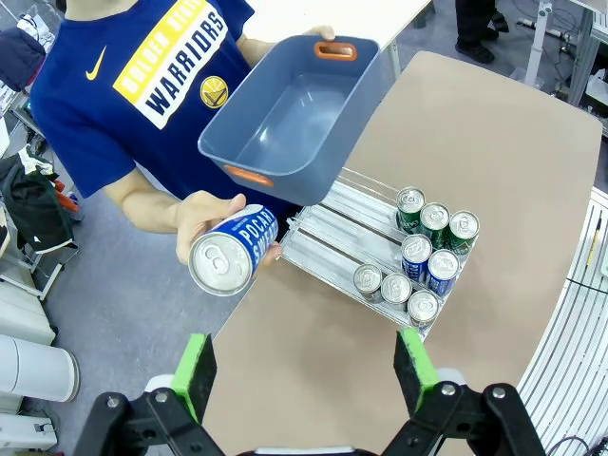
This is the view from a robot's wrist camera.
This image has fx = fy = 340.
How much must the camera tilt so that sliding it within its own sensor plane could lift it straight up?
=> 61 deg
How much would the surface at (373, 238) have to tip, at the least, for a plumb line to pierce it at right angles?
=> 1 deg
